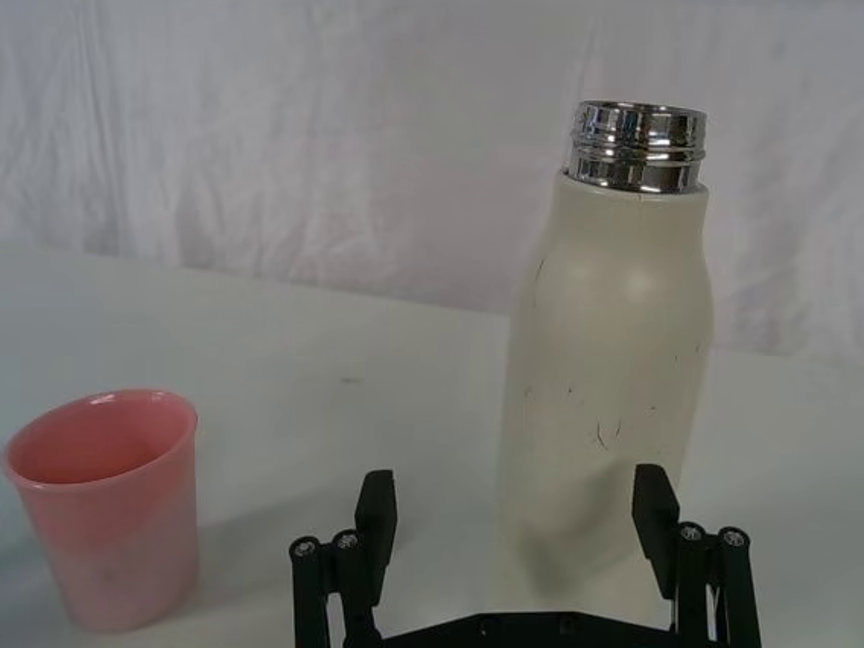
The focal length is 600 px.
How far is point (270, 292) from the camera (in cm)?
60.5
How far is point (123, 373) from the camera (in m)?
0.444
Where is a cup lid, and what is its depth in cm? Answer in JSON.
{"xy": [111, 502], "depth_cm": 22.2}
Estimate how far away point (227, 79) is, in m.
0.635
